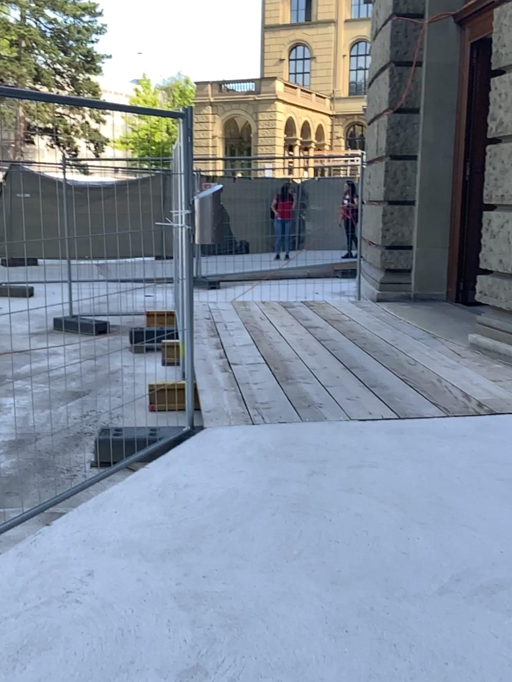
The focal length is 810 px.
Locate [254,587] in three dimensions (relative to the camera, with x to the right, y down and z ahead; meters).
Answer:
(-0.01, 0.87, 2.88)

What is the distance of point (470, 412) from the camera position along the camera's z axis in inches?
191

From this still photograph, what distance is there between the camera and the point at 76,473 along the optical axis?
4.45 m

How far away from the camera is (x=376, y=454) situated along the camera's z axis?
4.12m

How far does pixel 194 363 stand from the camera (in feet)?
15.3

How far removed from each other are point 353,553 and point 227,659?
31.0 inches

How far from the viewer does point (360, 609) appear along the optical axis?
274 cm

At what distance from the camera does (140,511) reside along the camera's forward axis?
11.5 feet

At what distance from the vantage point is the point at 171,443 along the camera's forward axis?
15.3 ft

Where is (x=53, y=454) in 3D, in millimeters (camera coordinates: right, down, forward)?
(-1151, 648, 4579)

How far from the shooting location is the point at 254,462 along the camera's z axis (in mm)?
4058

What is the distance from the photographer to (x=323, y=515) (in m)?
3.44

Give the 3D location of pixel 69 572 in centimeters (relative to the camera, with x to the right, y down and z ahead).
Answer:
(-69, 86, 300)
